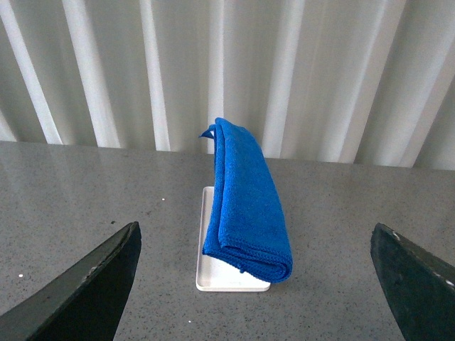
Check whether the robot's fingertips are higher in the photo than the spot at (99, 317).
Yep.
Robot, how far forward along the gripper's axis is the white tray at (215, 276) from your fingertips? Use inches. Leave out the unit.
8.2
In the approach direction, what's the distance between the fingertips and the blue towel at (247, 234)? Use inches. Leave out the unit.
6.0
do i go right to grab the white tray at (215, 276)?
Nope.
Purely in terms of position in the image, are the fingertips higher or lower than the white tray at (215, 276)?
Higher.
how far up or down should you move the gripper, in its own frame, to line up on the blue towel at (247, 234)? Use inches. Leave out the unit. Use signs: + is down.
5.4
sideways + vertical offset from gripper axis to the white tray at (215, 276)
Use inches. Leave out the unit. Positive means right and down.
(-1.0, 10.6)
